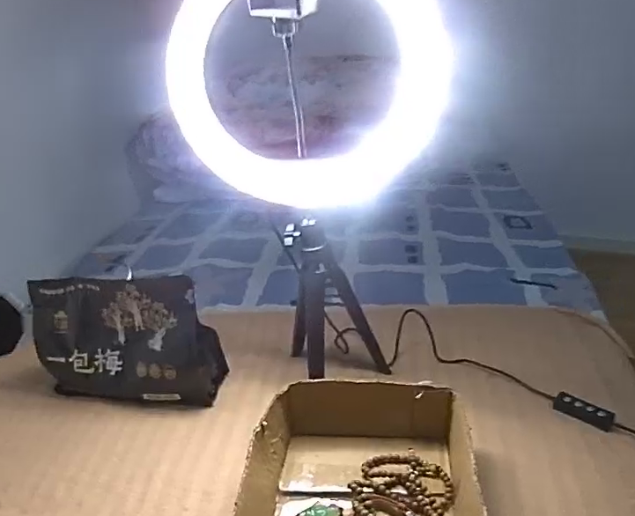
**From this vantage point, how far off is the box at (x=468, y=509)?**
368 mm

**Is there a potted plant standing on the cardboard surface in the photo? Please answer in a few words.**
No, there is not.

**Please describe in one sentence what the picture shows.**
A lit ring light on a small tripod stands on a tan surface beside a dark printed bag and an open cardboard box holding brown beads, with a blue-and-white checked bed behind it.

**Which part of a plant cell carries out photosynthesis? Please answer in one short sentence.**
Photosynthesis takes place in the chloroplasts.

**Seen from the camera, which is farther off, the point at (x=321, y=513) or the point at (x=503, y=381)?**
the point at (x=503, y=381)

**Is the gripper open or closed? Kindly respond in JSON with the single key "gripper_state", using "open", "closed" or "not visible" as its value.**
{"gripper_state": "not visible"}

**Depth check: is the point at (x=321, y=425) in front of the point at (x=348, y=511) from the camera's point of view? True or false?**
false

